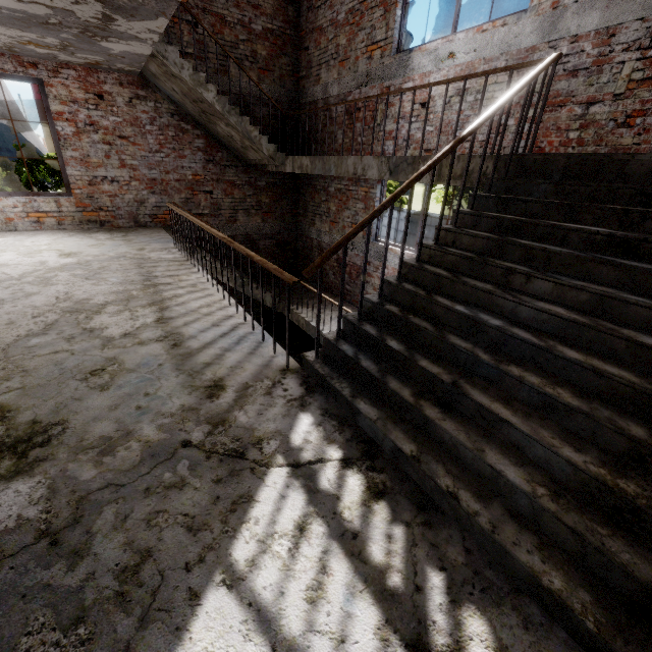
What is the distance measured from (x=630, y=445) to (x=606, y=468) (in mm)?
153

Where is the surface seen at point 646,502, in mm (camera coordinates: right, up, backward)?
(1280, -706, -1303)

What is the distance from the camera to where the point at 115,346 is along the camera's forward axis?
2.98m

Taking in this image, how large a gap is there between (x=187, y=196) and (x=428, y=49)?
20.7ft

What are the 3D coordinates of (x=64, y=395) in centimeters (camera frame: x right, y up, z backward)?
(-188, -50, -234)

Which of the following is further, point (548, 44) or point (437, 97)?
point (437, 97)

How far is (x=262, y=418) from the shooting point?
2.24m

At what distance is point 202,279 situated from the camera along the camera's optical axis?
484 cm

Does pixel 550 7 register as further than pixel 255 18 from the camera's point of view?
No

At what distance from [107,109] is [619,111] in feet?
29.8

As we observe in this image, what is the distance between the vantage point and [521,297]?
217 cm

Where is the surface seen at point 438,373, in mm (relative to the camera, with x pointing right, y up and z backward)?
(718, -302, -2080)

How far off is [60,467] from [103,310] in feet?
7.73

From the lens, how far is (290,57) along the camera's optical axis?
8609mm

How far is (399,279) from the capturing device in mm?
2883

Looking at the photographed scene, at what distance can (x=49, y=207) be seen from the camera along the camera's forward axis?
7207 mm

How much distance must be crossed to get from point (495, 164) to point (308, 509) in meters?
3.19

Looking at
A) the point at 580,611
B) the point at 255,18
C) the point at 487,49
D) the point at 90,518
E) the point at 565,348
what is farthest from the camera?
the point at 255,18

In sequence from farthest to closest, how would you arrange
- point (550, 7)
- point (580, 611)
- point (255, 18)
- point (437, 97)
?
point (255, 18)
point (437, 97)
point (550, 7)
point (580, 611)

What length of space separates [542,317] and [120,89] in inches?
363

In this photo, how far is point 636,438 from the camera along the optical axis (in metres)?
1.43

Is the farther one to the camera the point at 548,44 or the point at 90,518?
the point at 548,44

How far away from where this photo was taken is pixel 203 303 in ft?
13.2
